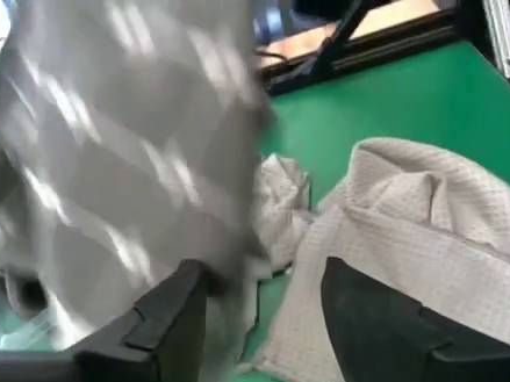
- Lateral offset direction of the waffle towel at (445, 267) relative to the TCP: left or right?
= right
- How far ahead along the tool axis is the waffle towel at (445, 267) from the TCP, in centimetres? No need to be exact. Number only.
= 18
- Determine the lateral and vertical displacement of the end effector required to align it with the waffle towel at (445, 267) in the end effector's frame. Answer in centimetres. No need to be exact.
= right: 17, down: 9
